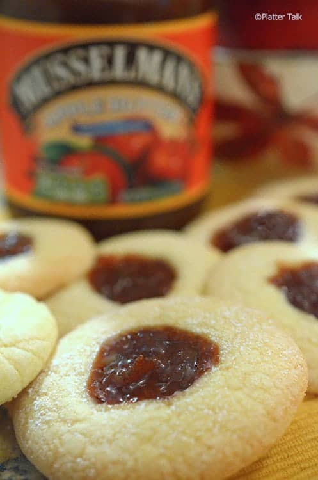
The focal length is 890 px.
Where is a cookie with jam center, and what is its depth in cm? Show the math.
Pixel: (134, 275)
Edges: (49, 307), (215, 249)
Size in the image = √((215 - 49)² + (307 - 249)²) = 176 px
Actual size ≈ 5.3 cm
Depth = focal length × actual size / size in the image = 890 × 5.3 / 176 = 26.8 cm
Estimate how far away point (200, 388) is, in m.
0.215
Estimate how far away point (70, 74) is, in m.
0.280
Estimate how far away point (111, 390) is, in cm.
21.9
